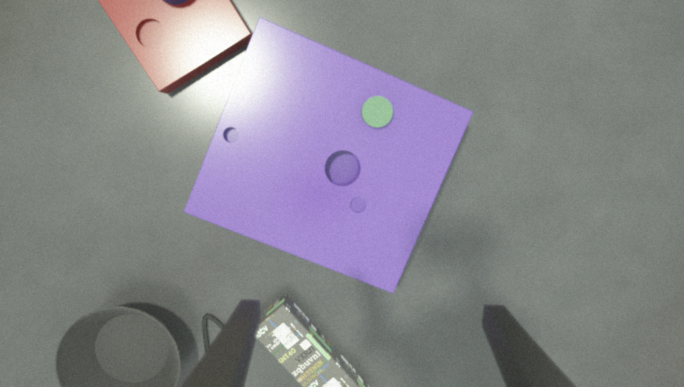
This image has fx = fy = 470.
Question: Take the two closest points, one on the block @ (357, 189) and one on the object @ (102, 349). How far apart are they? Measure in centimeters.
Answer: 9 cm

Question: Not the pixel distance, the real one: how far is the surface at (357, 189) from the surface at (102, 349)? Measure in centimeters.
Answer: 24 cm

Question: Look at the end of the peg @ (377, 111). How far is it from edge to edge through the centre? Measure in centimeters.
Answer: 2 cm

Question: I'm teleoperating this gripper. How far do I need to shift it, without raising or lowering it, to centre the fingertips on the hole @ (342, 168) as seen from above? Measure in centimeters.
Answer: 3 cm

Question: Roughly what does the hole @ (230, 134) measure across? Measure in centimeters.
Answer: 1 cm

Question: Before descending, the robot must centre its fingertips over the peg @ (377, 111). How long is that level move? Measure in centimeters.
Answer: 7 cm

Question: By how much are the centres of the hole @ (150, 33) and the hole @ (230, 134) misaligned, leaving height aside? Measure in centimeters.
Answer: 9 cm

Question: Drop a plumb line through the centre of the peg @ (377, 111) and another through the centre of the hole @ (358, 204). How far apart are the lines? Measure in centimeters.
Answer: 6 cm

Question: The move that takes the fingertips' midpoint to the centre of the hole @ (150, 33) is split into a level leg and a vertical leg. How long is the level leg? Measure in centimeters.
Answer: 18 cm

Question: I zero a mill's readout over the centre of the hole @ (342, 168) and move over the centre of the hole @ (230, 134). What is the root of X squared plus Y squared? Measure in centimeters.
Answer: 8 cm

